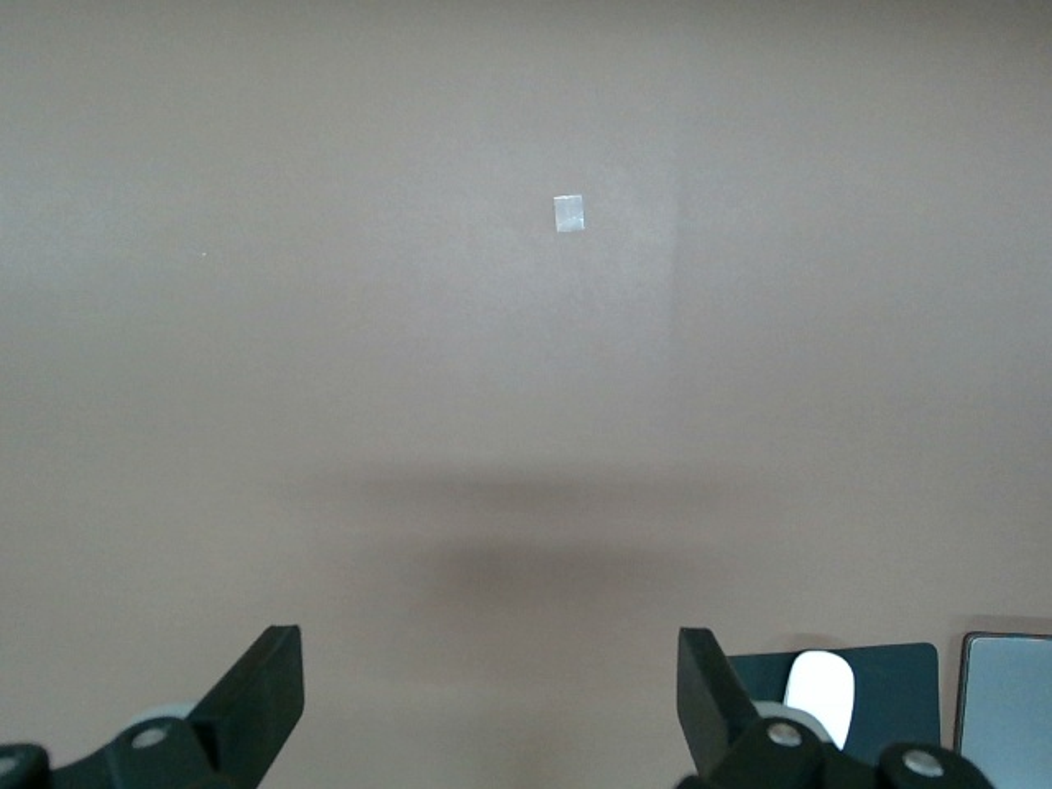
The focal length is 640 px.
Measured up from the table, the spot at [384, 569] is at 0.0 centimetres.
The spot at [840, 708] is 2.0 centimetres above the table.
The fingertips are 40.3 centimetres off the table.
